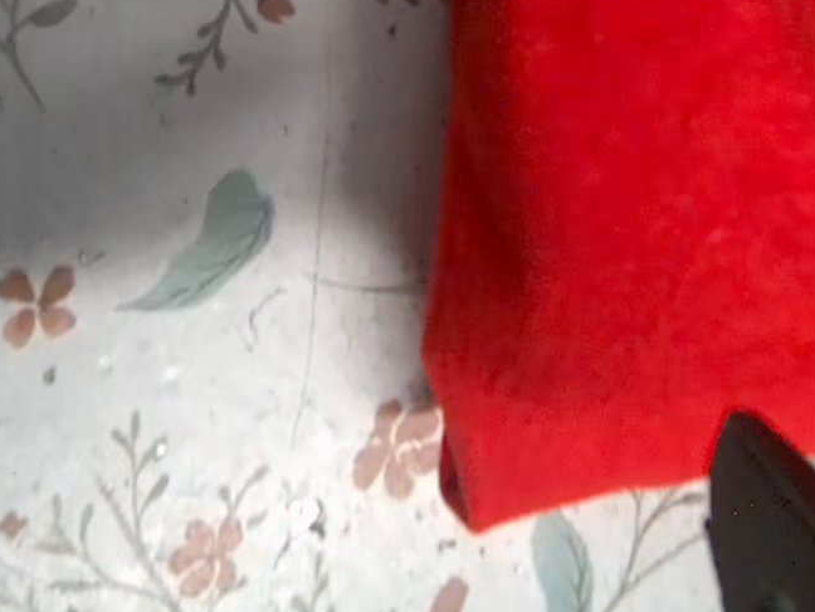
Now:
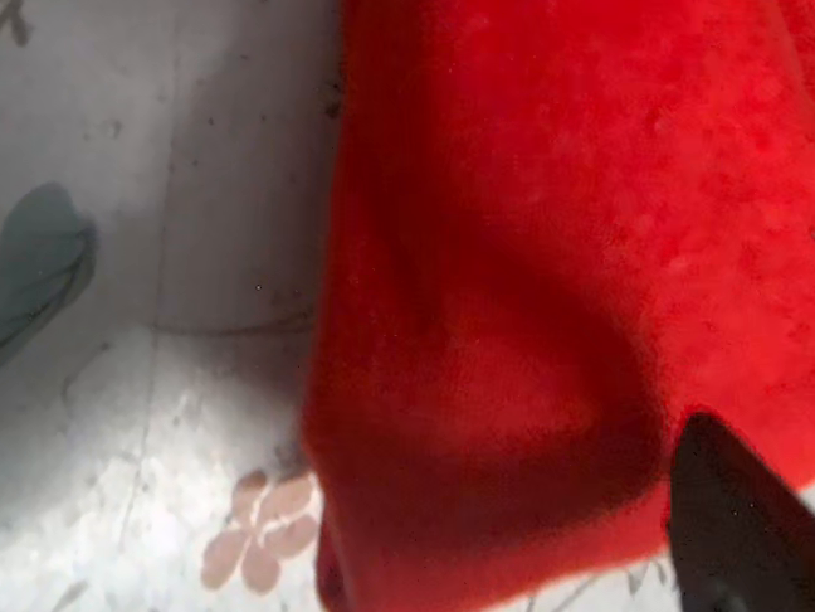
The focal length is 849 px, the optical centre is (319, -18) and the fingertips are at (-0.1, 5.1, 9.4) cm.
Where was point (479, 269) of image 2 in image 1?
[549, 231]
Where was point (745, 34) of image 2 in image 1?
[774, 55]
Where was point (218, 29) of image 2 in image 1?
[358, 57]
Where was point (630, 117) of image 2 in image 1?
[668, 119]
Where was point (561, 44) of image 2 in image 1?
[609, 64]
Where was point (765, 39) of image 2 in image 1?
[798, 60]
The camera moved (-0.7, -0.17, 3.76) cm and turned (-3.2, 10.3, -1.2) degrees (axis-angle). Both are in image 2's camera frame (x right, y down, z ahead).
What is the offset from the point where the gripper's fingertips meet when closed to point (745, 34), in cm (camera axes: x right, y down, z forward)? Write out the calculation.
Same point in image 1: (774, 55)
Lens distortion: small
With the camera's turn undone = (774, 55) rotated by (3.2, -10.3, 1.2) degrees = (591, 11)
Parallax in x = 591 - 745 = -154 px
Pixels from centre = 591 - 319 = 272 px
Depth = (focal length · move right - pixels from centre · move ahead) / parallax = (849 · (-0.7) - 272 · 3.76) / (-154) = (-594.3 - 1022.72) / (-154) = -1617.02 / (-154) = 10.5 cm
Right of the camera = (x - centre x) · depth / focal length = (745 - 319) · 10.5 / 849 = 5.3 cm
Down from the camera = (y - centre y) · depth / focal length = (34 - (-18)) · 10.5 / 849 = 0.6 cm
Offset = (right, down, depth) - fingertips = (5.3, 0.6, 10.5) - (-0.1, 5.1, 9.4) = (5.4, -4.5, 1.1) cm
Between the fingers? no
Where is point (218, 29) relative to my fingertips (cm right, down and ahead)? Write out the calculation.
Same point in image 1: (358, 57)
Lens distortion: small, but non-square pixels can throw off triangulation
Depth ≈ 11.1 cm
Right of the camera = (x - centre x) · depth / focal length = (218 - 319) · 11.1 / 849 = -1.3 cm
Down from the camera = (y - centre y) · depth / focal length = (29 - (-18)) · 11.1 / 849 = 0.6 cm
Offset = (right, down, depth) - fingertips = (-1.3, 0.6, 11.1) - (-0.1, 5.1, 9.4) = (-1.2, -4.5, 1.7) cm
Between the fingers? no
